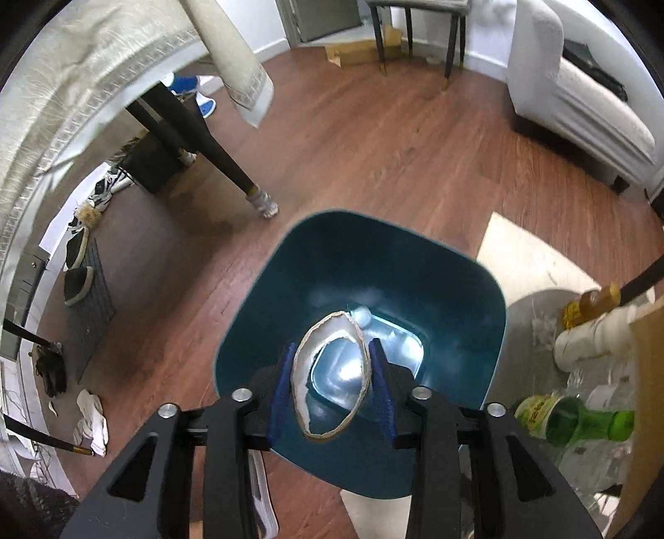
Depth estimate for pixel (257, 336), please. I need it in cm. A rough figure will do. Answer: 26 cm
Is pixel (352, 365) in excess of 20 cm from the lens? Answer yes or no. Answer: yes
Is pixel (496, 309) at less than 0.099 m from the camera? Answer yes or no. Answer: no
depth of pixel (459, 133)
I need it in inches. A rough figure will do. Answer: 26 in
